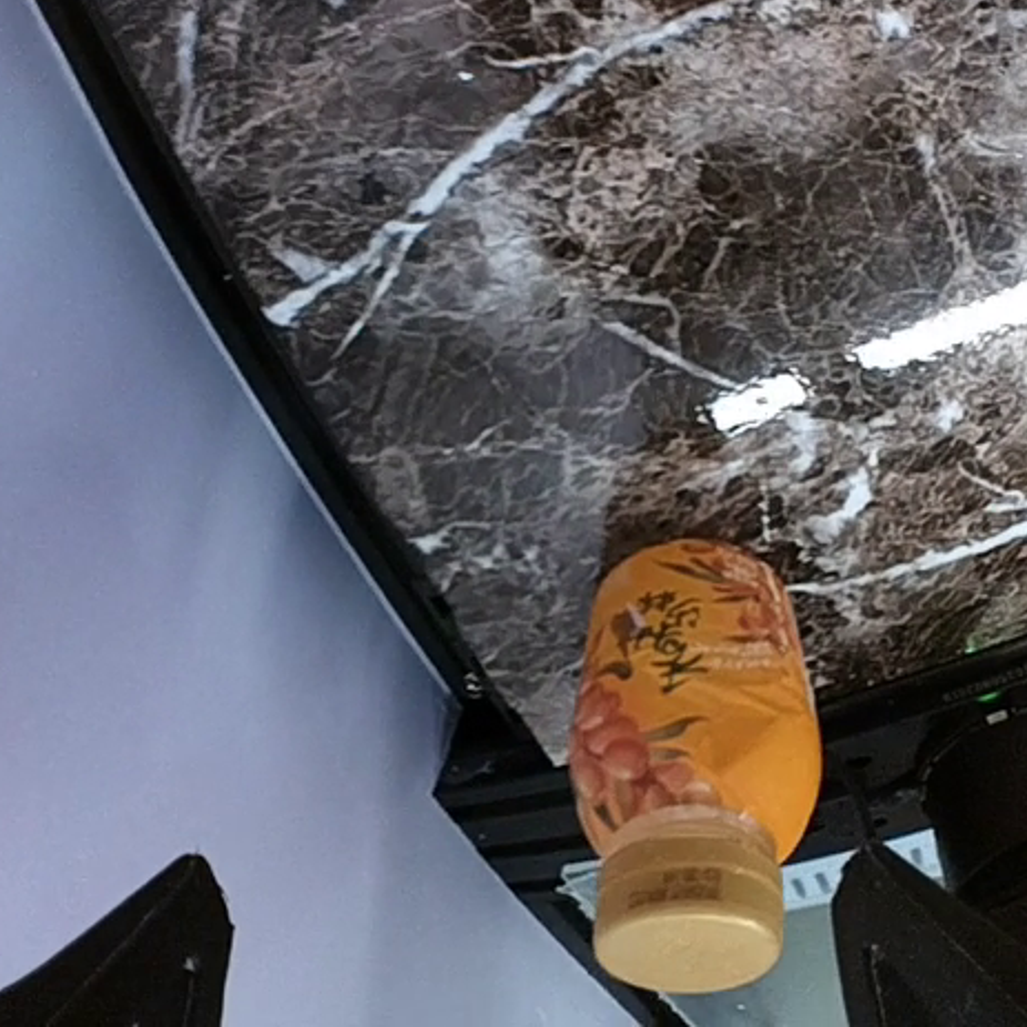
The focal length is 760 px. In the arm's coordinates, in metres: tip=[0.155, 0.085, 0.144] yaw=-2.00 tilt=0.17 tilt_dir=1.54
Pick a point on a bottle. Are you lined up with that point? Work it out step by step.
Bottle: at (695, 744)
Where the gripper would land: (602, 461)
Error right in the picture ≈ 0.026 m
Error up in the picture ≈ -0.028 m
Picture right, in the arm's axes = (cos(yaw), sin(yaw)) = (cos(-2.00), sin(-2.00)) = (-0.416, -0.909)
Picture up, in the arm's axes = (-sin(yaw), cos(yaw)) = (0.909, -0.416)
Move = error right · picture right + error up · picture up = 0.026 · (-0.416, -0.909) + (-0.028) · (0.909, -0.416) = (-0.036, -0.012) m
Goal = tip + move = (0.155, 0.085) + (-0.036, -0.012) = (0.119, 0.073) m
Distance to move = √((-0.036)² + (-0.012)²) = 0.038 m
Lined up (within 0.02 m)? 0.038 ≥ 0.02, so no
